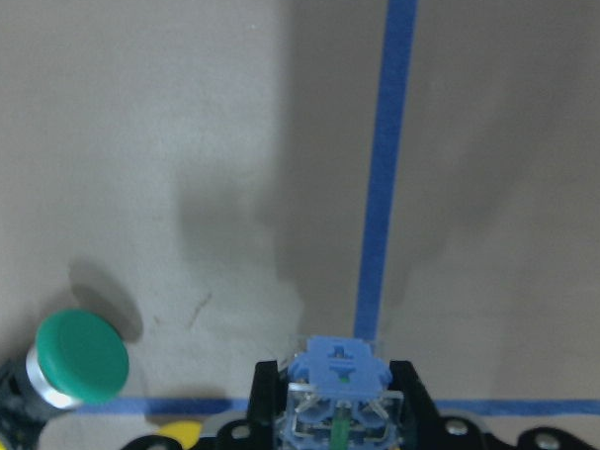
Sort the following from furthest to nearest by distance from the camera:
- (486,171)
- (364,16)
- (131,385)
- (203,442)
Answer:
(131,385) > (486,171) > (364,16) > (203,442)

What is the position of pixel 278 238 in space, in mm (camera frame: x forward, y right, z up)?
(181, -9, -5)

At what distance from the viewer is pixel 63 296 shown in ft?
0.605

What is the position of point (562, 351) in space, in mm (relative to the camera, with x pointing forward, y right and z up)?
(207, 119, -57)

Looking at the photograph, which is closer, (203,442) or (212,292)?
(203,442)

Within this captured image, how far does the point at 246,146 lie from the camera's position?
16.8cm

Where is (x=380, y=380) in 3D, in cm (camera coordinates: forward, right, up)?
(13.6, 2.4, -4.6)

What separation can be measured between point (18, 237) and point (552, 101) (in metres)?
0.207

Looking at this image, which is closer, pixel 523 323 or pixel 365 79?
pixel 365 79

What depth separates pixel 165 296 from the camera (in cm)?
18.7

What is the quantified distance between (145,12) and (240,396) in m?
0.158

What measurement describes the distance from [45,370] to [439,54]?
0.176 meters

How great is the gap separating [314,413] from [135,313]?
3.73 inches

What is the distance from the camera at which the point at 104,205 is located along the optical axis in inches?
6.78

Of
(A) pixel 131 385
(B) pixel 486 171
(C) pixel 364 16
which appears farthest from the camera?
(A) pixel 131 385

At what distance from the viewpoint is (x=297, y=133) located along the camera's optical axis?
0.167 m

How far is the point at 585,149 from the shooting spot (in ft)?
0.577

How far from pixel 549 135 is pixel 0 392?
221 mm

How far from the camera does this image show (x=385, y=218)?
18.0 centimetres

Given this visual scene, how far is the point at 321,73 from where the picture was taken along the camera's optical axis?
0.161m

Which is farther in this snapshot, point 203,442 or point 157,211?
point 157,211

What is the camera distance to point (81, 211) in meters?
0.172

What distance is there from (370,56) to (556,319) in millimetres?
139
